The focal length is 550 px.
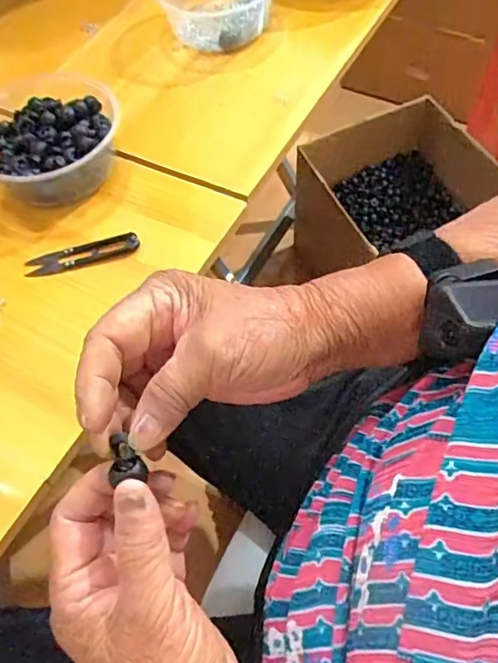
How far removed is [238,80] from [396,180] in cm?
47.7

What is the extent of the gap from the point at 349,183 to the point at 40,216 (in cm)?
63.9

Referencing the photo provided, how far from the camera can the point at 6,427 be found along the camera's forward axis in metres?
0.41

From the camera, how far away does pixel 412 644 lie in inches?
7.36

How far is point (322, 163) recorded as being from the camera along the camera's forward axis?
979 mm

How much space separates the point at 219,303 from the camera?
0.26 metres

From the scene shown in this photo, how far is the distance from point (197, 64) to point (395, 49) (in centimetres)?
76.2

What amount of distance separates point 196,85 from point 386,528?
1.739 feet

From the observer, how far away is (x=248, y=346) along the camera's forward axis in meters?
0.25

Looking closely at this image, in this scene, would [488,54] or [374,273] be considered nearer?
[374,273]

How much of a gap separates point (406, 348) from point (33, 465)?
0.912 feet

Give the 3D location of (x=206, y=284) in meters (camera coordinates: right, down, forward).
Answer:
(-0.020, -0.022, 0.264)

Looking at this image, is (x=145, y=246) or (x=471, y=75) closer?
(x=145, y=246)

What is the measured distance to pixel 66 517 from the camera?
0.25 meters

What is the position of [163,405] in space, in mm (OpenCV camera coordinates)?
(-39, 33, 248)

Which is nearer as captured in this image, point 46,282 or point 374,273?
point 374,273

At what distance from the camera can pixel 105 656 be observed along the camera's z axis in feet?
0.72

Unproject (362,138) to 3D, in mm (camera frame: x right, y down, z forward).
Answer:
(193, -329, 972)

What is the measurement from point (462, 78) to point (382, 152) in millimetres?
455

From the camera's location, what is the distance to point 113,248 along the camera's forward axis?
1.604ft

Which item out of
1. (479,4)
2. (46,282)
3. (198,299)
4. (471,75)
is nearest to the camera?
(198,299)

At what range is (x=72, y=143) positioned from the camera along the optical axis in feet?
1.65

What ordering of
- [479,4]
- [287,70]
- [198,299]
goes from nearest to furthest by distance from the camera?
[198,299] → [287,70] → [479,4]
